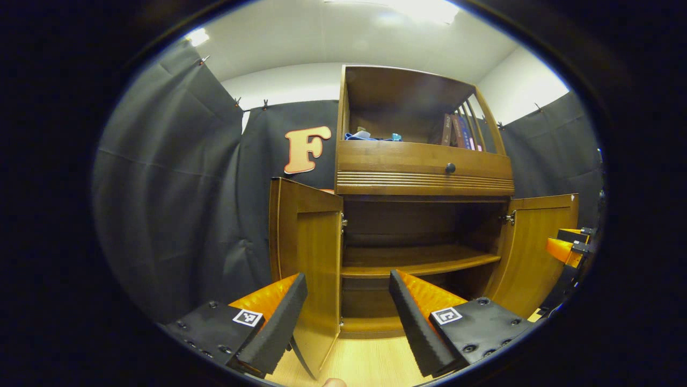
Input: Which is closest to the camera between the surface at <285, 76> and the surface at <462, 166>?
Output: the surface at <462, 166>
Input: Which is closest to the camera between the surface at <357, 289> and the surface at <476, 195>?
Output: the surface at <476, 195>
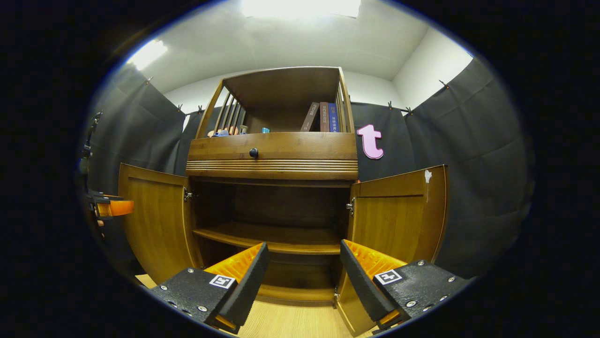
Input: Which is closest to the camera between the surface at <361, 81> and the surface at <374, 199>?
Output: the surface at <374, 199>
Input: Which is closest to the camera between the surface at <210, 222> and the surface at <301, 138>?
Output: the surface at <301, 138>
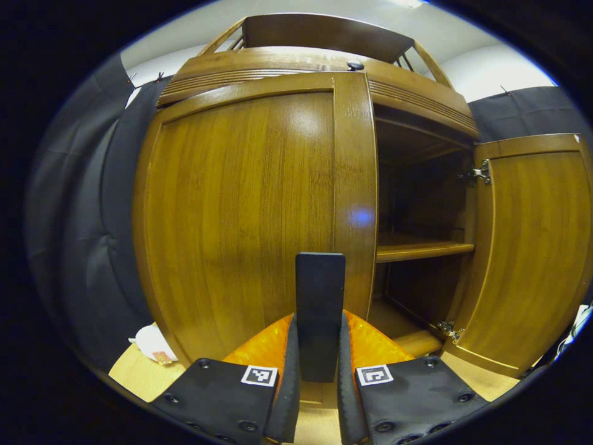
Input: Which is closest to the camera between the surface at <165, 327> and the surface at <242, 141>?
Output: the surface at <242, 141>
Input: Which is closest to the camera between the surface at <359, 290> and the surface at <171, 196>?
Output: the surface at <359, 290>
